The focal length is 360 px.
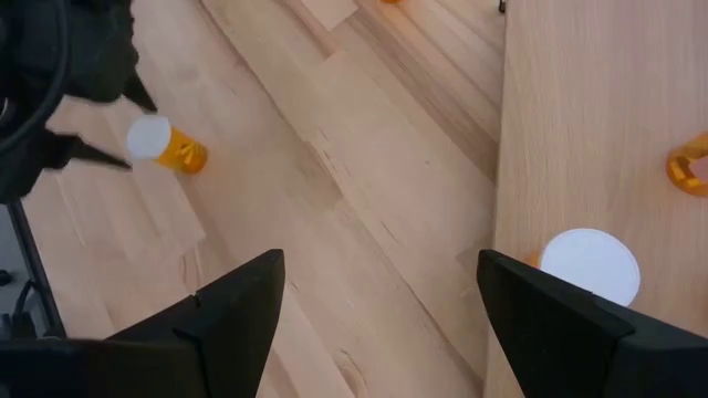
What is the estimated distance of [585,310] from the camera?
0.220ft

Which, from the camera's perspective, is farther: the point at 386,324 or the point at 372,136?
the point at 372,136

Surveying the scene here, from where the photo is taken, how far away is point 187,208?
0.383 meters

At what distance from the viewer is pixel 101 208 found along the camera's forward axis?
0.413m

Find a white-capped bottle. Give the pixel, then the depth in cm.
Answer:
(589, 265), 18.2 cm

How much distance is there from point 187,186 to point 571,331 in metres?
0.392

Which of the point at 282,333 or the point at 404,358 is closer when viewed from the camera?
the point at 404,358

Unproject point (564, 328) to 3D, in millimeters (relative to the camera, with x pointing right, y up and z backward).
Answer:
(42, -25, -70)

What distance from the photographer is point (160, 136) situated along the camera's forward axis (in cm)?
33.4

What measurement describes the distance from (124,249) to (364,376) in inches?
11.47

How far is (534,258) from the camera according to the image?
0.248 metres

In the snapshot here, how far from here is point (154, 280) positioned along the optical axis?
0.372 m

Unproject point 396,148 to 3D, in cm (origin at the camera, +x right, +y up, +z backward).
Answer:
(4.4, 5.0, -34.1)

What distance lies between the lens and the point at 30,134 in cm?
22.2

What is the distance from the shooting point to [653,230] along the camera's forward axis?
235mm

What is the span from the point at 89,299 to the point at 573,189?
0.478 meters

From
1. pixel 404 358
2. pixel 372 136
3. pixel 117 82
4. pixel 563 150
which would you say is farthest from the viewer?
pixel 372 136

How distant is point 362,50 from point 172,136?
0.210 m
